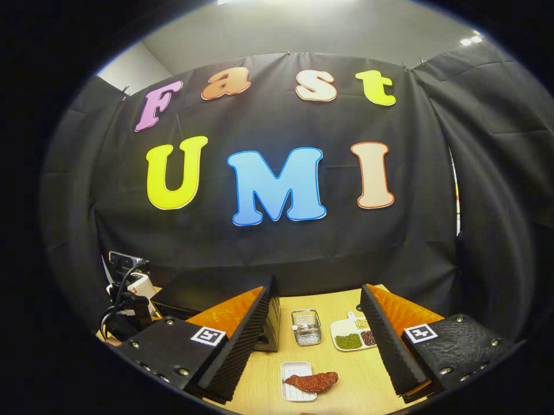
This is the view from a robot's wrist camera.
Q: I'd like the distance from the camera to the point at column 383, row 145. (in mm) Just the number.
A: 629
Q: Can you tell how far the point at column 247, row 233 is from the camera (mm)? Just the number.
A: 670
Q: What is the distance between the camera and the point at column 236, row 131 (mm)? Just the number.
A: 660
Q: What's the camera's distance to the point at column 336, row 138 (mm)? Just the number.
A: 644
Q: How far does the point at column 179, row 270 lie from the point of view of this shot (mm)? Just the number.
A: 683
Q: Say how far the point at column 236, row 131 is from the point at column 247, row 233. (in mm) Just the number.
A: 445
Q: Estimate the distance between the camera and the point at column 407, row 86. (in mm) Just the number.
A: 592
